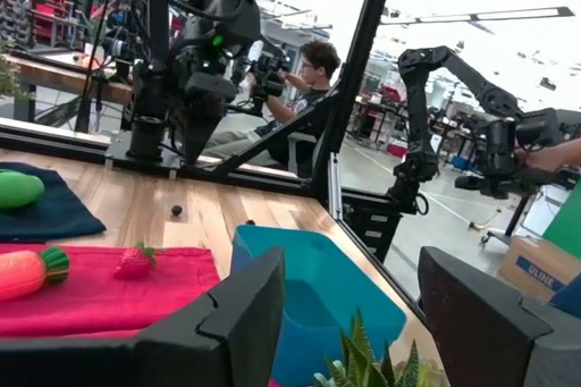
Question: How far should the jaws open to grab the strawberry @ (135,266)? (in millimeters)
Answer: about 34 mm

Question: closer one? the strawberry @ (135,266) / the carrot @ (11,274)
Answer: the carrot

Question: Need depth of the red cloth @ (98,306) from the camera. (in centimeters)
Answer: about 33.0 cm

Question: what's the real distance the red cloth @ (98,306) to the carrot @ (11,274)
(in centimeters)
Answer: about 7.1 cm

